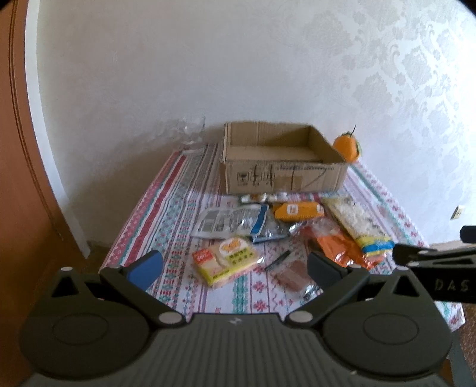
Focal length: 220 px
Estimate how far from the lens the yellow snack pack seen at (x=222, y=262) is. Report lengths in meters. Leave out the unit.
0.275

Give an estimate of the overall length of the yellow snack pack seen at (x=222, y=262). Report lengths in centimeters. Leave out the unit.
8.0

